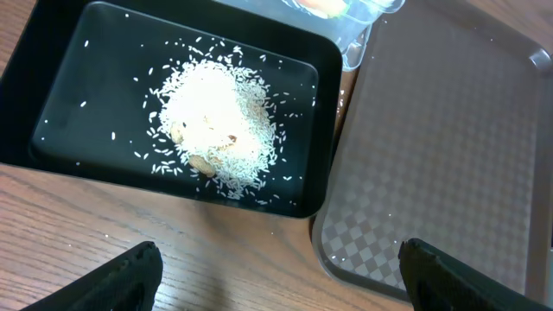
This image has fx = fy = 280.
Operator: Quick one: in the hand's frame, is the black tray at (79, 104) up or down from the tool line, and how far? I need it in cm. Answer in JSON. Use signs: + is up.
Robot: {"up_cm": 0.3}
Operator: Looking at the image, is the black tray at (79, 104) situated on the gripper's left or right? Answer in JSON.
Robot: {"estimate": "left"}
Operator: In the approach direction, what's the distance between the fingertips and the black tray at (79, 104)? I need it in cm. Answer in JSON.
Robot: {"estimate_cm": 17.8}
